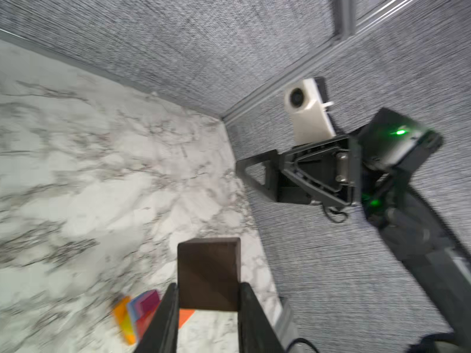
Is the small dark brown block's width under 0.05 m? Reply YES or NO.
YES
